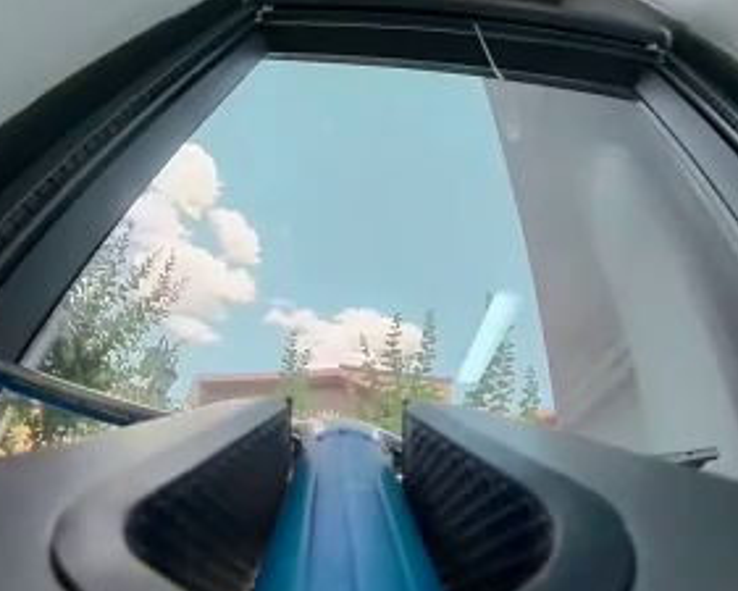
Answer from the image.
Operator: When you look at this photo, can you tell me which of the two, the spot at x=101, y=48 or the spot at x=573, y=53, is positioned farther away from the camera that took it? Answer in a sentence.
Robot: The spot at x=573, y=53 is the more distant one.
Operator: is the spot at x=30, y=82 nearer to camera compared to the spot at x=143, y=193
Robot: yes
Operator: please estimate depth for the spot at x=634, y=119
Tell me briefly.
Robot: 52 centimeters.
Operator: Measure the spot at x=518, y=22 to the spot at x=573, y=53, straight line. Tell me briefly.
Robot: About 10 centimeters apart.
